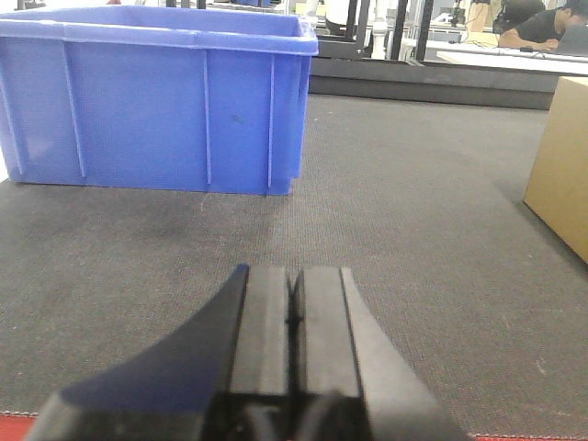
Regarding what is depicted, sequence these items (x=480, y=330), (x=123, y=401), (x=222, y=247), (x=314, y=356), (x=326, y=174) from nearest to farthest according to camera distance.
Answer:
(x=123, y=401) < (x=314, y=356) < (x=480, y=330) < (x=222, y=247) < (x=326, y=174)

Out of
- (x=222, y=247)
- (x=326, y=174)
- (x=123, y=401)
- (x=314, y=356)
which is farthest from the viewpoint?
(x=326, y=174)

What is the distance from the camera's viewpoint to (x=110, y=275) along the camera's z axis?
35.2cm

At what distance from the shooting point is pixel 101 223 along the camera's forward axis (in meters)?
0.426

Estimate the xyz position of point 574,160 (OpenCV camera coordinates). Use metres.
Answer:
(0.285, -0.039, 0.447)

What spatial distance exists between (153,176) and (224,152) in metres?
0.083

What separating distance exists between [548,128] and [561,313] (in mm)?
239

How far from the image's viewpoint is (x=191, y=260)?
0.379 metres

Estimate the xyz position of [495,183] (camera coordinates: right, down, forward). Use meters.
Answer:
(0.279, -0.022, 0.598)

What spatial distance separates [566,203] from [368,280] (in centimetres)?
23.7

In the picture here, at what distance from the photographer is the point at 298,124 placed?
486mm

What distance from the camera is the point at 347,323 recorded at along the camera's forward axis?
0.091 metres

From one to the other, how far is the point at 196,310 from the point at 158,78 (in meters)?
0.236

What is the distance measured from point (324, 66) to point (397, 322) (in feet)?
2.583

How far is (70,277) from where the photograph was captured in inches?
13.70

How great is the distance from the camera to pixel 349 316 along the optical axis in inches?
3.69

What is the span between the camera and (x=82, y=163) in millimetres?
477

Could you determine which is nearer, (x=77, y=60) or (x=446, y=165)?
(x=77, y=60)

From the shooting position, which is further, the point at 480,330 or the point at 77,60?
the point at 77,60

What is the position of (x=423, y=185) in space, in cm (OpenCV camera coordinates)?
(17.8, -1.9, 57.9)

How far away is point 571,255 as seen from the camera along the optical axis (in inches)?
16.95

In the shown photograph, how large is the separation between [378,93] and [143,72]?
69.6 centimetres

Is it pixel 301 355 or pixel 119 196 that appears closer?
pixel 301 355
